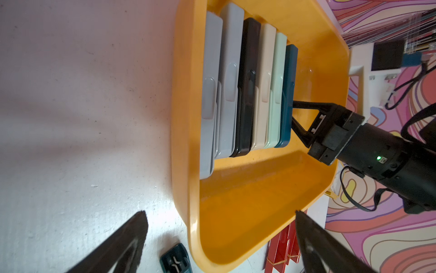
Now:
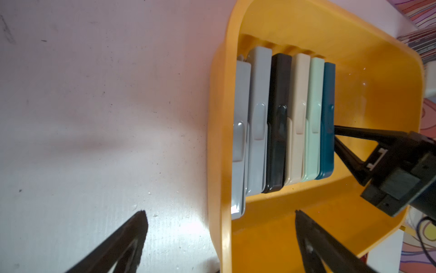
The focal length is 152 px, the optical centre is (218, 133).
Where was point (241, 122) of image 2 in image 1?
[212, 79]
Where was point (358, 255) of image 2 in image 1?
[303, 208]
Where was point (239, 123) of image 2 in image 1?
[210, 79]
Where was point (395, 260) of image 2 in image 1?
[320, 218]
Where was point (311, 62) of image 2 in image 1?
[276, 35]
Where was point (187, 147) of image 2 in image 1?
[151, 106]
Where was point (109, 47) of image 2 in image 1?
out of view
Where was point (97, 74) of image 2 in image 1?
out of view
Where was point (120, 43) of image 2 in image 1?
out of view
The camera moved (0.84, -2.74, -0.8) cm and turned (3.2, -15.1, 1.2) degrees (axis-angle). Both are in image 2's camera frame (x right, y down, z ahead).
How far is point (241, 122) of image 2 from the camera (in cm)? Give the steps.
In image 1: (212, 79)
Lens distortion: small
With the camera's turn undone = (212, 79) rotated by (-3.2, 15.1, -1.2) degrees = (251, 87)
Shift in y = 87 - 122 = -35 px
Pixels from centre = 87 - 133 = -46 px
Depth = (focal length * move down - pixels from centre * move ahead) / shift = (152 * (-2.74) - (-46) * (-0.8)) / (-35) = (-416.48 - 36.8) / (-35) = -453.28 / (-35) = 13.0 cm
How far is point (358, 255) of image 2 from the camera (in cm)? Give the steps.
In image 1: (303, 208)
Lens distortion: small, but non-square pixels can throw off triangulation
Estimated depth ~ 18.0 cm
